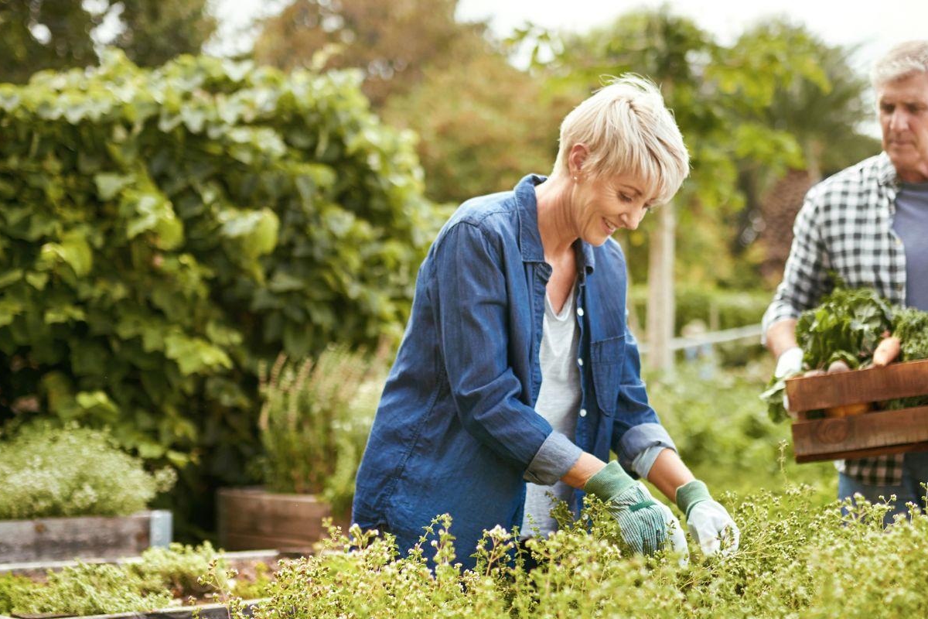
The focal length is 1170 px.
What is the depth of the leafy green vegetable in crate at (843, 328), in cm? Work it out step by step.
Opposite edges: (795, 328), (892, 328)
True span ≈ 21.2 cm
Apparent span = 892 − 795 = 97 px
Distance = focal length × true span / apparent span = 1170 × 21.2 / 97 = 255.7 cm
